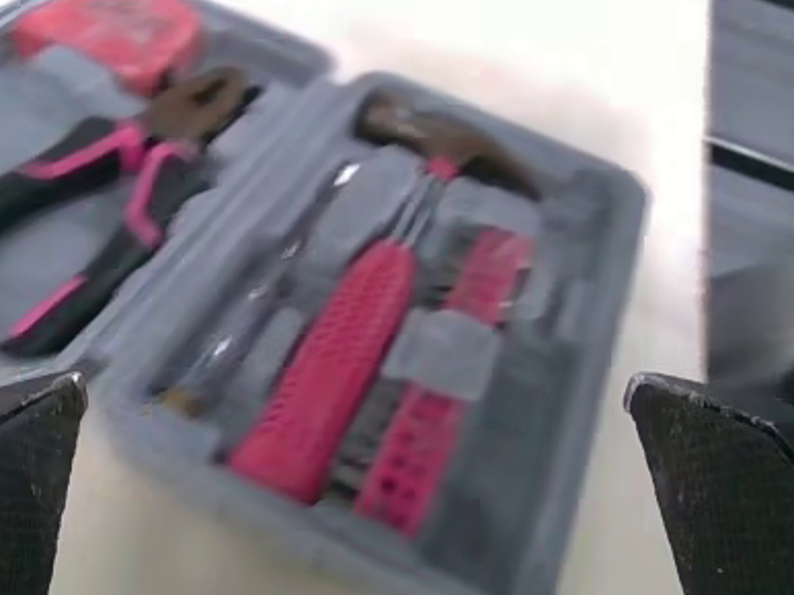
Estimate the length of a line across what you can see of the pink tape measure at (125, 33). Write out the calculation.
True span ≈ 6.1 cm
Edge pixels: (42, 6), (194, 56)
Apparent span = √((194 - 42)² + (56 - 6)²) = 160 px
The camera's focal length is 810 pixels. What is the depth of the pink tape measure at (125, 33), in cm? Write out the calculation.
Depth = focal length · true span / apparent span = 810 · 6.1 / 160 = 30.9 cm
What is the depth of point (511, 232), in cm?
26.9
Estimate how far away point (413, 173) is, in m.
0.29
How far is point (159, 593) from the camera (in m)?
0.18
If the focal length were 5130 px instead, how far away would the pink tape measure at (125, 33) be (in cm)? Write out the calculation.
Depth = focal length · true span / apparent span = 5130 · 6.1 / 160 = 195.6 cm
